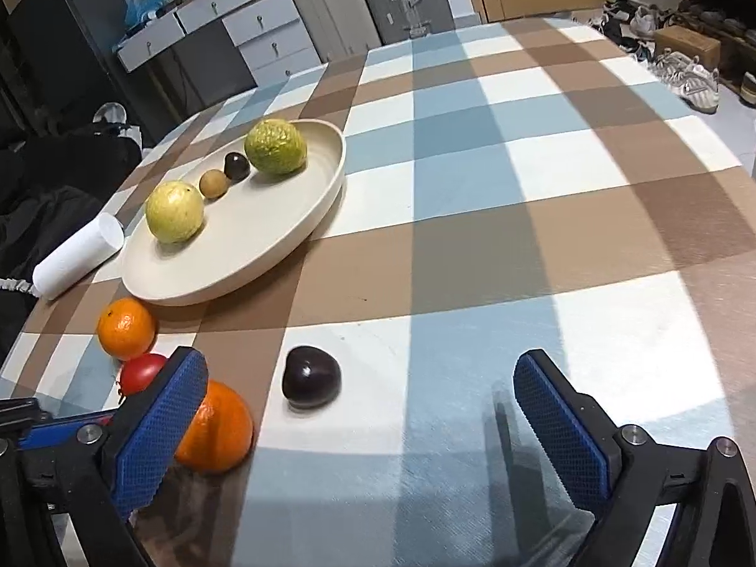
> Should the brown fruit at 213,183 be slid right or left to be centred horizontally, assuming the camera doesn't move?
Right.
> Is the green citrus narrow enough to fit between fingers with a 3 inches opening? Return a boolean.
True
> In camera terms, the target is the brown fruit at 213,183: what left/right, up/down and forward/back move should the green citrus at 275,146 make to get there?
2.4 inches to the left, 0.8 inches down and 1.2 inches forward.
